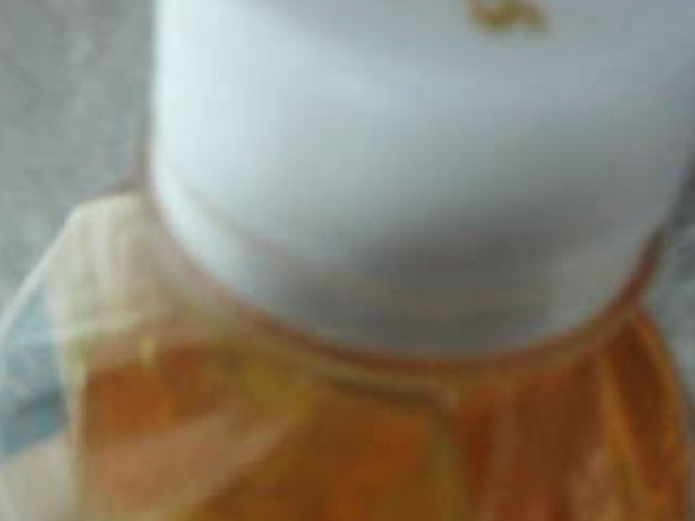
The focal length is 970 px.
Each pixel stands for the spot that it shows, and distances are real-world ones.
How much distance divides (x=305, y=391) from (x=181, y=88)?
11.5 centimetres

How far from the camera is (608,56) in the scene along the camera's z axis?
0.220 m

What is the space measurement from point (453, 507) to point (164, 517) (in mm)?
38

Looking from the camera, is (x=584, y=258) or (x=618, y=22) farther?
(x=584, y=258)

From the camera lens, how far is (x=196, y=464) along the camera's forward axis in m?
0.079

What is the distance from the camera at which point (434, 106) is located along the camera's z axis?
26.5cm

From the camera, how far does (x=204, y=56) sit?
25.0 cm

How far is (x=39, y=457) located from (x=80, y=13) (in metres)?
0.401

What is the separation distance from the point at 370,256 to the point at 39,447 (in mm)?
222

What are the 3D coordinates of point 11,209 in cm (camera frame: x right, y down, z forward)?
(-21.7, -3.3, 61.7)

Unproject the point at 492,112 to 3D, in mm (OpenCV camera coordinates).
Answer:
(38, -39, 262)

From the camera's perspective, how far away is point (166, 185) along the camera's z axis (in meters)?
0.273

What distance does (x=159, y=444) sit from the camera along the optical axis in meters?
0.079

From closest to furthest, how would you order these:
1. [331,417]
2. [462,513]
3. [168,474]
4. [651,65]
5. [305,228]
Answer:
1. [168,474]
2. [462,513]
3. [331,417]
4. [651,65]
5. [305,228]

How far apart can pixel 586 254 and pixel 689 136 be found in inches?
1.67

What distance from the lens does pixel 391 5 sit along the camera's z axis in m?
0.249

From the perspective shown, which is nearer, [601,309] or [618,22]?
[618,22]

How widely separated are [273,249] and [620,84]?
0.098 meters

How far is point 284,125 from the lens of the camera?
0.832 feet

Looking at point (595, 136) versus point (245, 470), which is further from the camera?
point (595, 136)

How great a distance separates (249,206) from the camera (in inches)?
10.20

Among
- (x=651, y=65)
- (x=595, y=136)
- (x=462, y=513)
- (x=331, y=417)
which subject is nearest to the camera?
(x=462, y=513)

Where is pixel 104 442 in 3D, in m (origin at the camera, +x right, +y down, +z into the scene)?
(-0.019, 0.015, 0.076)
